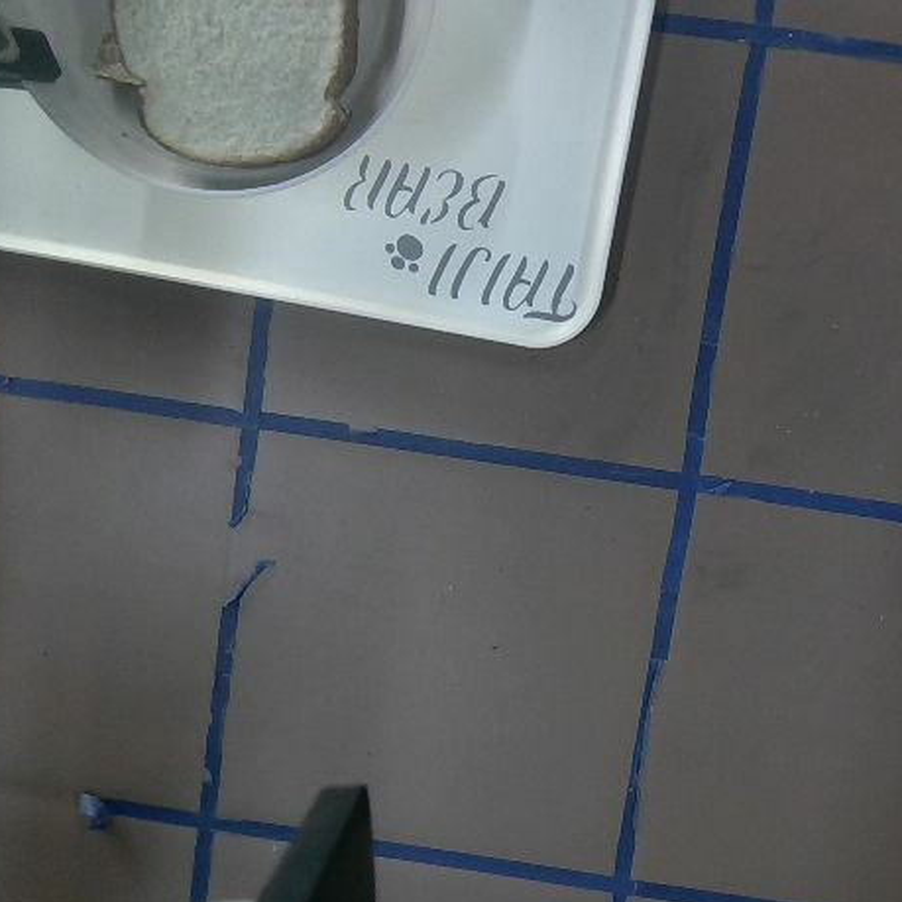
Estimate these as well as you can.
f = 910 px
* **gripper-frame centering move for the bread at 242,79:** left 0.159 m and up 0.207 m
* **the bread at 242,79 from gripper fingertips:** 0.367 m
